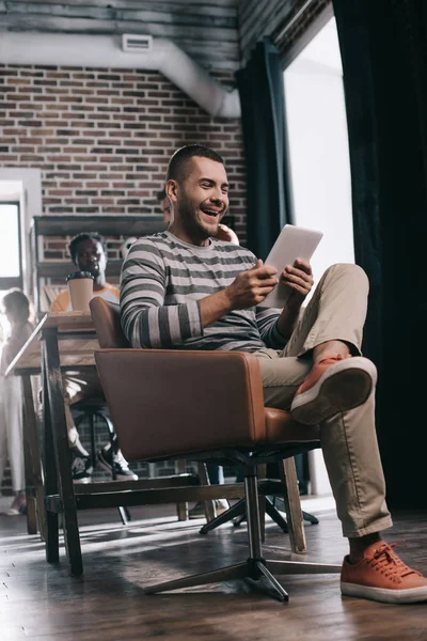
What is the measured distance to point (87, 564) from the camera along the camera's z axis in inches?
111

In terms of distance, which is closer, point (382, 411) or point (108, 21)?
point (382, 411)

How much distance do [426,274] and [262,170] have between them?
2182 millimetres

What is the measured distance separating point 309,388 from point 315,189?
14.0ft

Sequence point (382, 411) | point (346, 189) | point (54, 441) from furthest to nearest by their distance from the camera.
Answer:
point (346, 189), point (382, 411), point (54, 441)

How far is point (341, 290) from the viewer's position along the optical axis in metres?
1.99

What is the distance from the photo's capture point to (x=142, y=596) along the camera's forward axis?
2.14m

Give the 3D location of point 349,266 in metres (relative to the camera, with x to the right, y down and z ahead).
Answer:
(0.32, -0.13, 2.06)

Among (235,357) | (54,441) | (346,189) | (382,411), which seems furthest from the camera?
(346,189)

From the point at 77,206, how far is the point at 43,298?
847 mm

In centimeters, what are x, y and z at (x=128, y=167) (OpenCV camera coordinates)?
(-62, -113, 639)

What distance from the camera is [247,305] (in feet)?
6.84

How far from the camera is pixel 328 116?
19.5 ft

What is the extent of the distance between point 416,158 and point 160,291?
230 centimetres

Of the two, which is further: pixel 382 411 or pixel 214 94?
pixel 214 94

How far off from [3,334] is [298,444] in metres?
4.65

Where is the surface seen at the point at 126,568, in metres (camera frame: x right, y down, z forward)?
(-0.27, 0.76, 2.67)

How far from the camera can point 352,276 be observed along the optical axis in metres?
2.03

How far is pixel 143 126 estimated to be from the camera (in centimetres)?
646

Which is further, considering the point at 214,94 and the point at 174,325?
the point at 214,94

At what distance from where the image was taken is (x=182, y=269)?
7.68 feet

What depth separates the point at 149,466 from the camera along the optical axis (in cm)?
579

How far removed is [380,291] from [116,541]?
1702 millimetres
